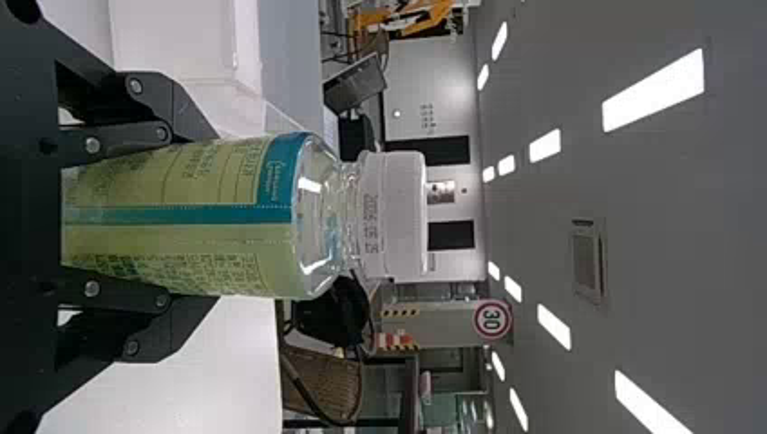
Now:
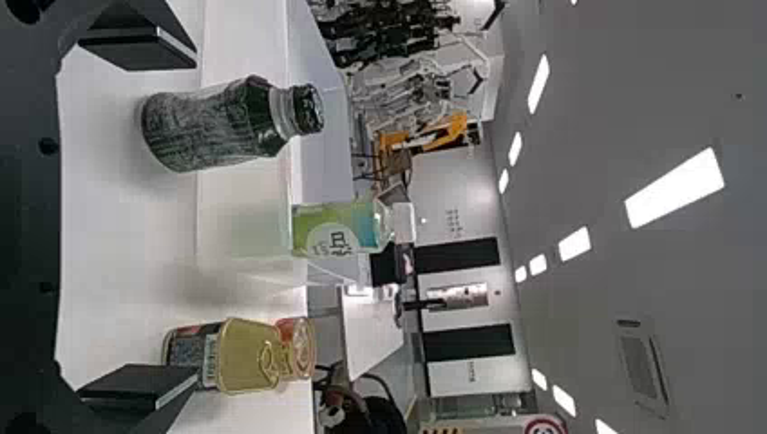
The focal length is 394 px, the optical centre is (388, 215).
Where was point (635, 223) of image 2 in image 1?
[608, 127]
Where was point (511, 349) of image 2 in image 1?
[471, 244]
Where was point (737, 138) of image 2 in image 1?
[730, 39]
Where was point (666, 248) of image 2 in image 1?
[633, 153]
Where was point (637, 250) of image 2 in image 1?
[605, 155]
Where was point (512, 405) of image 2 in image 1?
[467, 292]
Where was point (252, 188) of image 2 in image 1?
out of view
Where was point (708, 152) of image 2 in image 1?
[697, 53]
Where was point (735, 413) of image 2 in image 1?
[657, 300]
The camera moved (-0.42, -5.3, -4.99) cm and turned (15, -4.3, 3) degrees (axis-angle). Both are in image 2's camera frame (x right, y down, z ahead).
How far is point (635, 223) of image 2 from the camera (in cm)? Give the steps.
In image 1: (608, 127)
Lens distortion: small
Corrected for the turn = (608, 127) rotated by (-15, 4.3, -3) degrees = (639, 218)
Disparity in y = 218 − 223 = -5 px, too small to triangulate
Estimated depth ≈ 321.7 cm
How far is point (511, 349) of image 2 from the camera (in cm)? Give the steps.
In image 1: (471, 244)
Lens distortion: small
Corrected for the turn = (471, 244) rotated by (-15, 4.3, -3) degrees = (512, 348)
Disparity in x = 512 − 511 = 1 px, too small to triangulate
Estimated depth ≈ 591.6 cm
